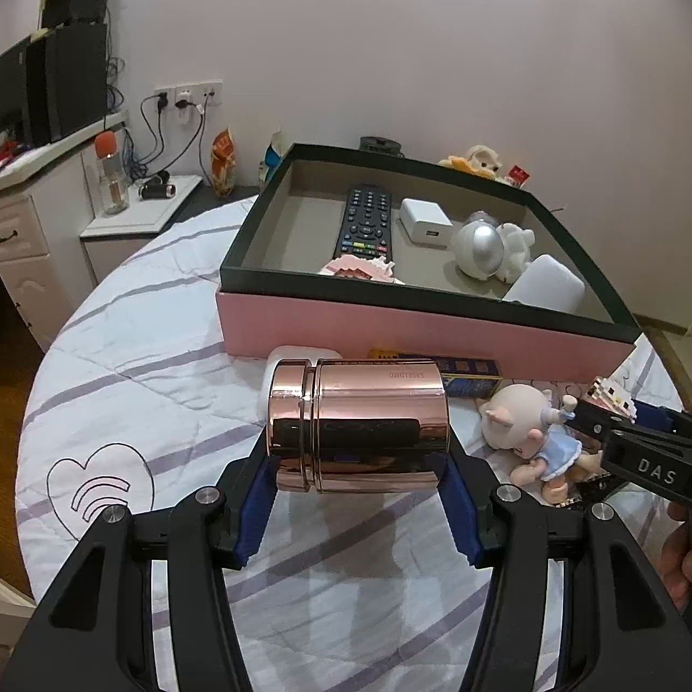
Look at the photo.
Give the 3D coordinates of the black remote control relative to the camera origin, in cm, with the axis convention x right, y down, z forward.
Answer: (1.0, -9.2, 26.1)
so where's the rose-gold metal cylinder relative to the camera? x, y, z please, in cm, axes x right, y down, z forward.
Answer: (-0.2, 2.4, 9.5)
